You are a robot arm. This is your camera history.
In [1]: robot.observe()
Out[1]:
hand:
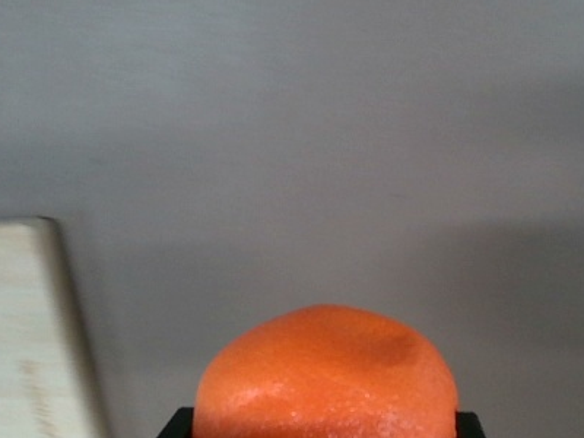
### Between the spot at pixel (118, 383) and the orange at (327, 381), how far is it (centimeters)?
26.6 centimetres

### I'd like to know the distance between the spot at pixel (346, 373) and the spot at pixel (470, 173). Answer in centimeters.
18.3 centimetres

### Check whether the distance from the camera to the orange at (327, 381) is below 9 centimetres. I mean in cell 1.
no

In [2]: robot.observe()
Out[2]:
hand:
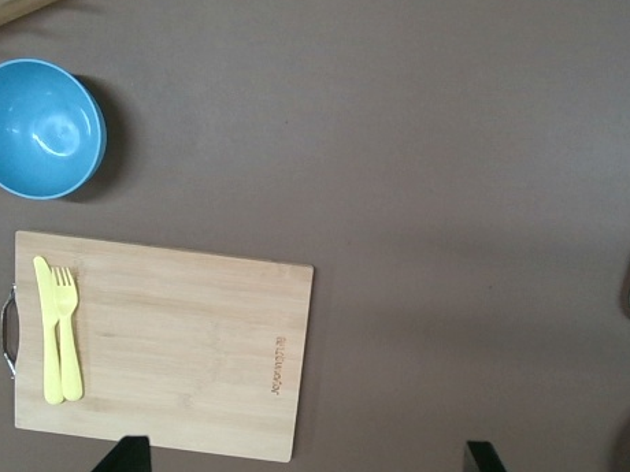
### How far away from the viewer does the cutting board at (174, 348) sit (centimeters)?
60.4 centimetres

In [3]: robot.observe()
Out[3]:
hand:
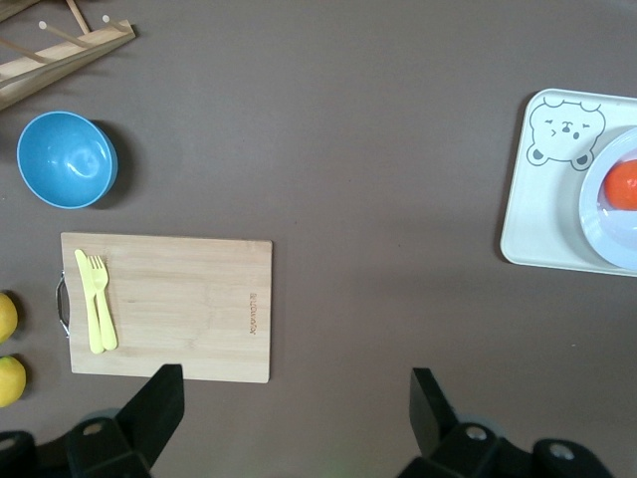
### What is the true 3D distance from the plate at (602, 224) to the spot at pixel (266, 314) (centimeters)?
55.0 centimetres

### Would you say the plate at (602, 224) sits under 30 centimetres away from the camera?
no

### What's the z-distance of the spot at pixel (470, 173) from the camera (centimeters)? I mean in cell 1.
28.4 centimetres

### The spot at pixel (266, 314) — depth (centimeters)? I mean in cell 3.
61.9 centimetres

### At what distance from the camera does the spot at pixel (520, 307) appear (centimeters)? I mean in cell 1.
29.7 centimetres

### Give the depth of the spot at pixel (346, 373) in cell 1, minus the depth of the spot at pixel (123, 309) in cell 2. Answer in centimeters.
-47.1 centimetres

